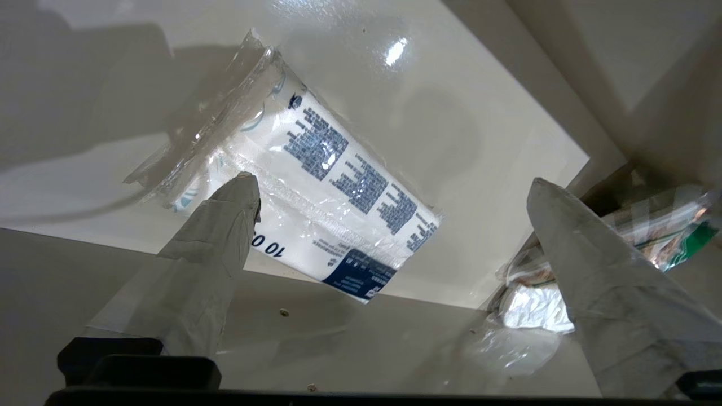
(1) which of pixel (277, 91) and pixel (613, 186) does the camera see from farther away
Solution: Pixel (613, 186).
(2) Is pixel (411, 99) nearer to the point the photo was taken from than pixel (264, 240)?
Solution: No.
(3) depth from camera for pixel (136, 91)
Solution: 189mm.
(4) Quick sanity check: pixel (255, 154) more than 400mm out from the camera?
Solution: No.
(5) Is pixel (482, 242) out past 180mm from the camera?
Solution: Yes.
(6) dist pixel (264, 240) to pixel (277, 91)?
Solution: 91mm.
